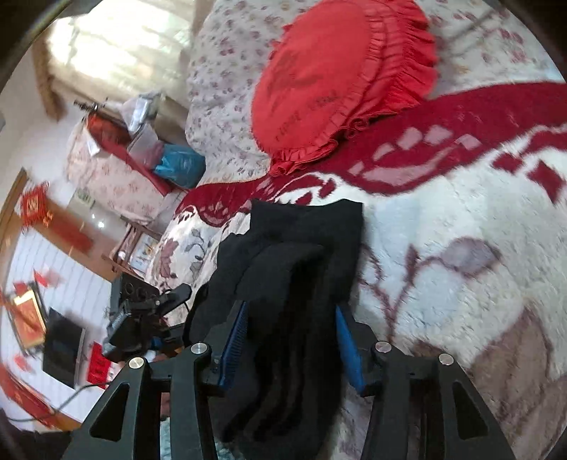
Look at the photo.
[request] Is the fluffy floral blanket @ 461,283 out past 6 in from the camera?
[A] No
[B] Yes
[reply] A
[request] Which of the spot at 335,336 and the spot at 182,256 is the camera farther from?
[A] the spot at 335,336
[B] the spot at 182,256
[reply] B
[request] distance camera the spot at 134,219
[A] 110.2 in
[B] 56.0 in
[reply] B
[request] Does the spot at 174,164 or the black pants @ 298,255 sit farther from the camera?
[A] the black pants @ 298,255
[B] the spot at 174,164
[reply] B
[request] Less than 5.5 in from the camera: is that where the spot at 325,202 is?
[A] Yes
[B] No
[reply] B
